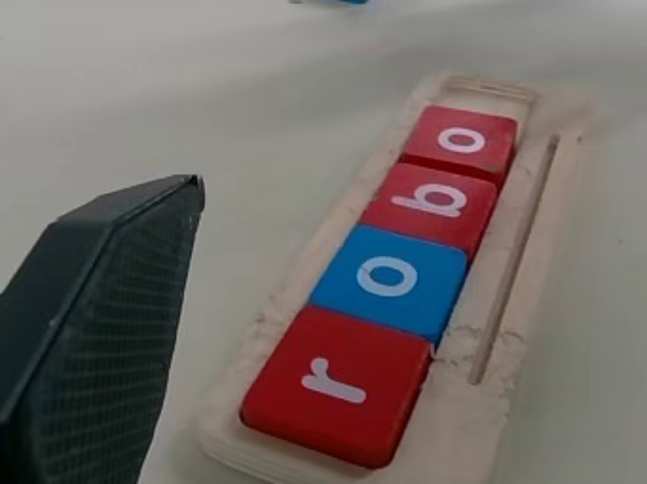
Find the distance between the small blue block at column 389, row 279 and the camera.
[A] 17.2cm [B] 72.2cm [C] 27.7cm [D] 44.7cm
A
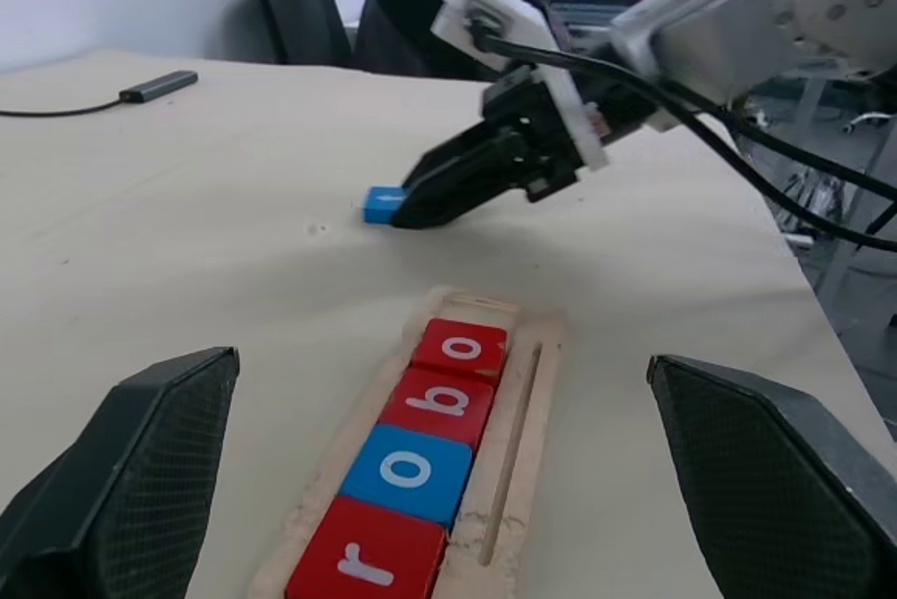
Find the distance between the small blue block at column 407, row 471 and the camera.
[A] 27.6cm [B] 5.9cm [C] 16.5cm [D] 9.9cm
C
